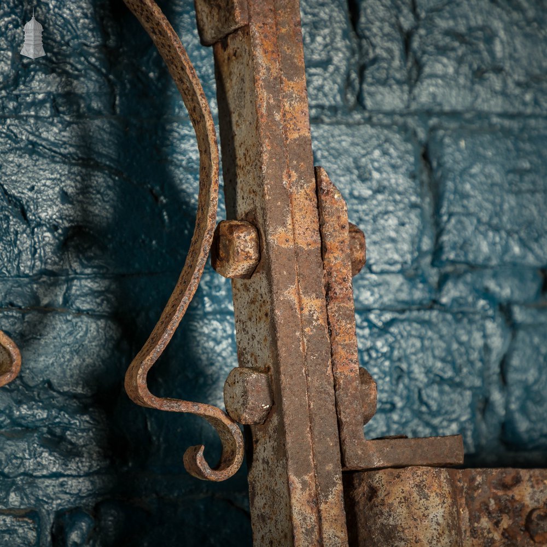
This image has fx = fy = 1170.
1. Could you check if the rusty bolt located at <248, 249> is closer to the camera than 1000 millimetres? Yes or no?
yes
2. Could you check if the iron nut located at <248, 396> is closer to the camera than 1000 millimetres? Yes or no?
yes
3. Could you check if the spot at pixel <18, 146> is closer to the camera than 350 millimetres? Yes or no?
no
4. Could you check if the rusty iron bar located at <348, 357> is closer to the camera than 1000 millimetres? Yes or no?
yes
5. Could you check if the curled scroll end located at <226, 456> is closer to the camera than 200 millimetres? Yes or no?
no
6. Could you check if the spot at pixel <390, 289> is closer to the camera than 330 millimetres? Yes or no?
no
